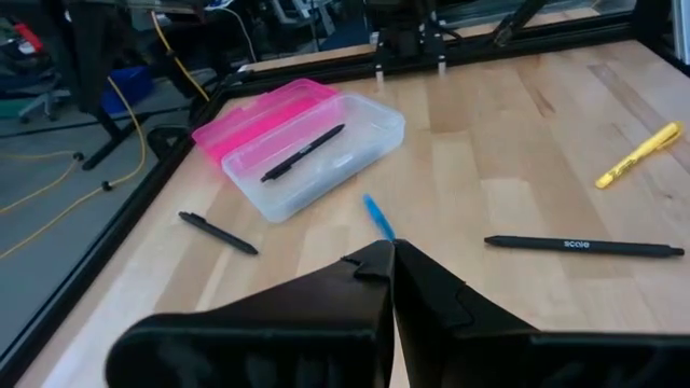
If the arm adds an item to the left end of the row formed by the blue pen near [377, 216] and the black pen near [190, 217], which one does it go next to, the blue pen near [377, 216] or the black pen near [190, 217]?
Answer: the black pen
Suppose two grippers wait at opposite side edges of the image. Which one, right or left, has the longer reach to the yellow marker near [666, 135]?
Answer: left
After a left-right flip of the image, is the yellow marker near [666, 135] to the right or left of the black pen near [190, 217]?
Answer: left
